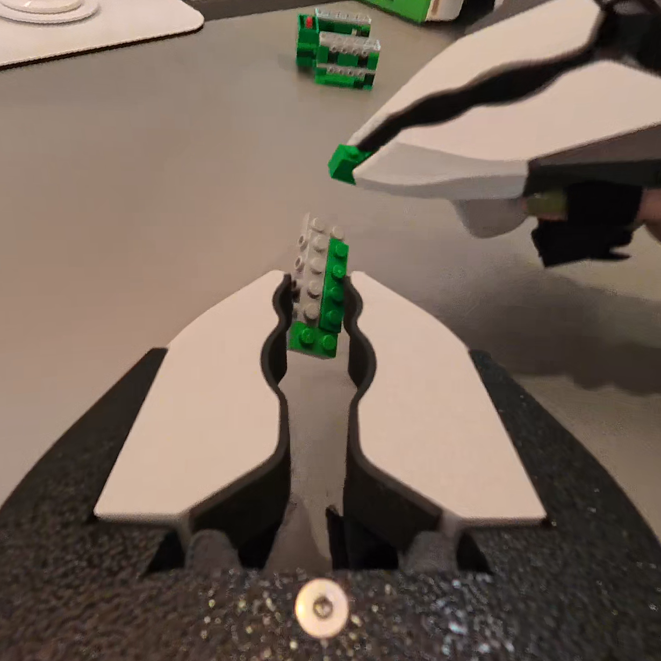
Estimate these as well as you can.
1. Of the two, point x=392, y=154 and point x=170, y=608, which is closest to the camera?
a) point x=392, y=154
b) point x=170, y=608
b
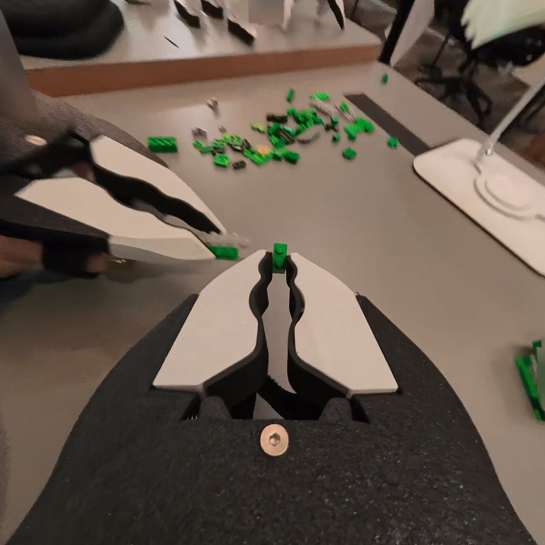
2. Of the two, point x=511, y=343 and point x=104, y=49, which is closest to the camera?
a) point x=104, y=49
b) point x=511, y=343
b
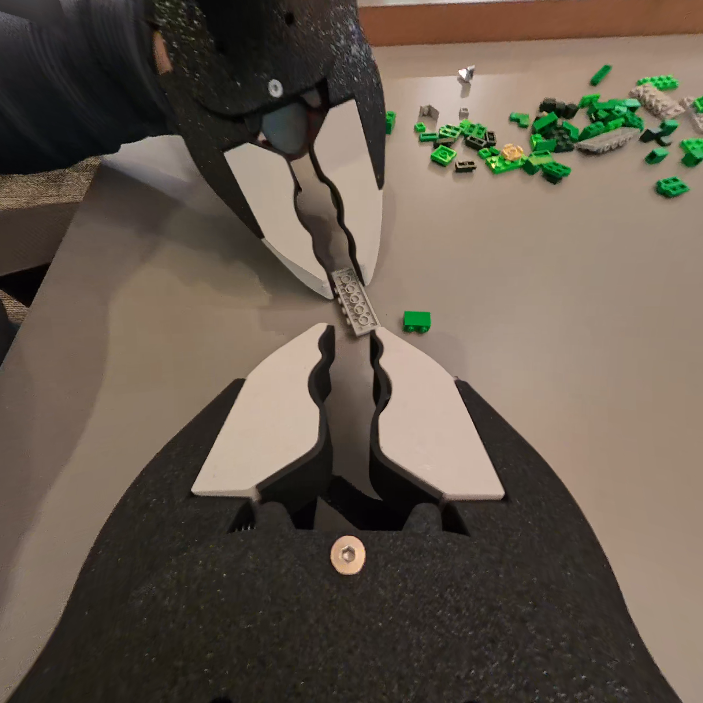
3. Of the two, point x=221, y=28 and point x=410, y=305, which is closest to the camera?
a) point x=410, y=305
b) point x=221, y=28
b
